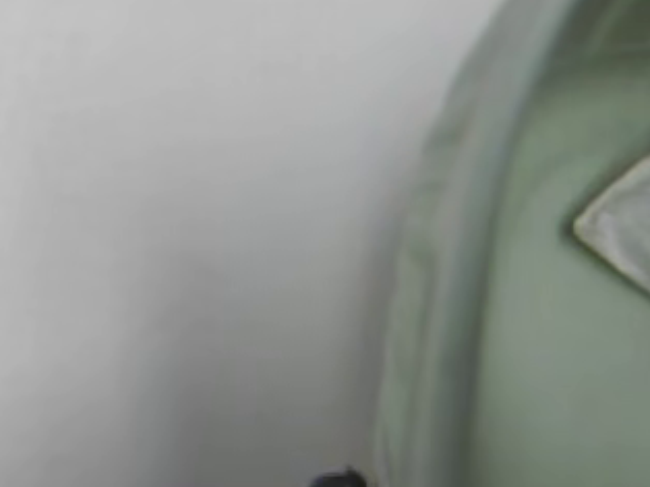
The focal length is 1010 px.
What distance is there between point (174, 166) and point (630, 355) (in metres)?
0.098

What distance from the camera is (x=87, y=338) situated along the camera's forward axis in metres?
0.209

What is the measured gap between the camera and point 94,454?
209mm

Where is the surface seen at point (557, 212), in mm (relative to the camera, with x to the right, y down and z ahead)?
(43, -6, 184)

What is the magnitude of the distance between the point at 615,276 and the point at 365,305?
56 mm

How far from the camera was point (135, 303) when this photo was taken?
0.211 m

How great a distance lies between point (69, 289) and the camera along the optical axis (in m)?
0.209

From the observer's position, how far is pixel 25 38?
0.208 meters

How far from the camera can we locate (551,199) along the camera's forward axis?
0.605 feet

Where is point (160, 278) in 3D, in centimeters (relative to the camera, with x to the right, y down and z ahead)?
(-3.4, 0.7, 21.1)

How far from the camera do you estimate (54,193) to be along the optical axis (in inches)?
8.20

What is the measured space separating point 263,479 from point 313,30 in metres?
0.095

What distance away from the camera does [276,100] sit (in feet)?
0.705

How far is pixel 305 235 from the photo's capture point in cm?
21.6

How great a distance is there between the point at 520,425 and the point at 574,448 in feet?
0.036

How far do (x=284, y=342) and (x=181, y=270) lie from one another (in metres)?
0.026

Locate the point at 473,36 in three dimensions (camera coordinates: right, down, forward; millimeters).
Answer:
(32, -45, 221)

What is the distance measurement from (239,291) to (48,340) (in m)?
0.040
